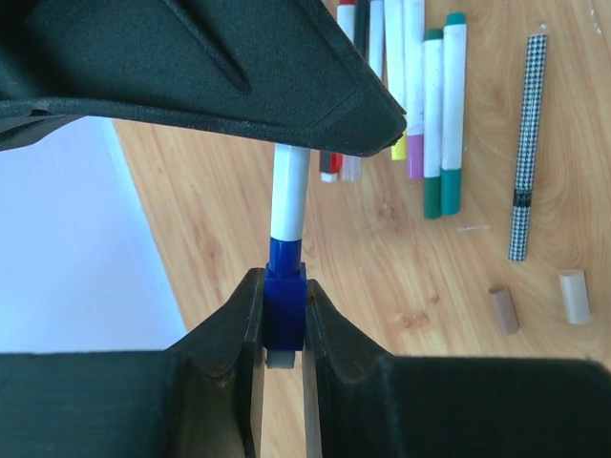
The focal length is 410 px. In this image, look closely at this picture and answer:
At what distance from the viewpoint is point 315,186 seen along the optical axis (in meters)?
0.37

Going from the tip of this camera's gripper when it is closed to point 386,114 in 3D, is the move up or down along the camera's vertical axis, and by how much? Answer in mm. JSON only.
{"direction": "up", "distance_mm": 46}

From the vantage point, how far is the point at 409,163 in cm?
29.3

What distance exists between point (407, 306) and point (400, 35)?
0.20 metres

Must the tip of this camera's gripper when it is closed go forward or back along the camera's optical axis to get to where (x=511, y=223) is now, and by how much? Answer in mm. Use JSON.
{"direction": "forward", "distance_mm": 116}

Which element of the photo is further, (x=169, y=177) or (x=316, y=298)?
(x=169, y=177)

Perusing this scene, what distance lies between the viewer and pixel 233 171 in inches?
17.67

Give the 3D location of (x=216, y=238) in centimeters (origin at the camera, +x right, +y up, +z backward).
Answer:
(-11.2, -1.1, -50.9)

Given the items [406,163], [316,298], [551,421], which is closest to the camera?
[551,421]

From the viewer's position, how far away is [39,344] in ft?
1.76

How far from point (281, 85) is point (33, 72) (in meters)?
0.05

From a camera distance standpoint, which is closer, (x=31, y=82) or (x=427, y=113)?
(x=31, y=82)

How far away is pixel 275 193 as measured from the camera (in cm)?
10.8

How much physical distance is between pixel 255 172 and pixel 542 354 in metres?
0.29

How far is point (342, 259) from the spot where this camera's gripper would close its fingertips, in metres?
0.23

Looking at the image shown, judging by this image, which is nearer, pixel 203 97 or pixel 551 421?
pixel 551 421

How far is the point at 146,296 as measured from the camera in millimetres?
647

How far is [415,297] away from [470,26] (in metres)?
0.19

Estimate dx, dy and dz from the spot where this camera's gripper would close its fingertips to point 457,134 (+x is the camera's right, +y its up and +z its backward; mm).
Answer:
(104, 80, -118)

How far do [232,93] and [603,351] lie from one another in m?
0.27

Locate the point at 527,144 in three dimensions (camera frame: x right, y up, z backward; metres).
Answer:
(0.127, 0.048, -0.240)

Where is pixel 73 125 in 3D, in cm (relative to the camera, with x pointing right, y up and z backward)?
(-36.0, 16.0, -61.9)

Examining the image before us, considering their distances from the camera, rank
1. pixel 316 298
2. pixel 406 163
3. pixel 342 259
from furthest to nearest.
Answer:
pixel 342 259 > pixel 406 163 > pixel 316 298

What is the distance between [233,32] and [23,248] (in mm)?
595

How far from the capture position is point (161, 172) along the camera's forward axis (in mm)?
563

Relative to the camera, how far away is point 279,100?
0.09 metres

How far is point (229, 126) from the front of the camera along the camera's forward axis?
0.09 m
